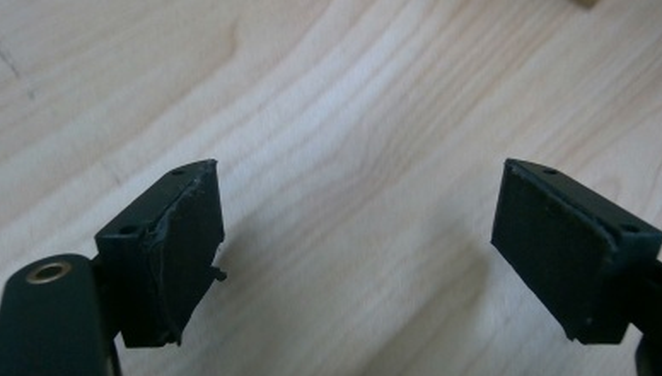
Prompt: Need depth of the point at (x=77, y=270) from the camera. Measure in cm.
Response: 6.2

Prompt: Need depth of the point at (x=197, y=72) from the camera. Measure in cm.
Response: 12.9

Prompt: Need depth of the point at (x=125, y=144) from the camera. Measure in cm.
Response: 11.7

Prompt: Need depth of the point at (x=553, y=240) from the camera. Measure in cm.
Response: 7.5

Prompt: Need depth of the point at (x=306, y=305) from the camera. Measure in cm.
Response: 9.9

Prompt: Need depth of the point at (x=468, y=76) from the camera. Measure in cm.
Response: 13.1

Prompt: Tell me the distance from the camera to the point at (x=40, y=238). Measure in cm.
Response: 10.4

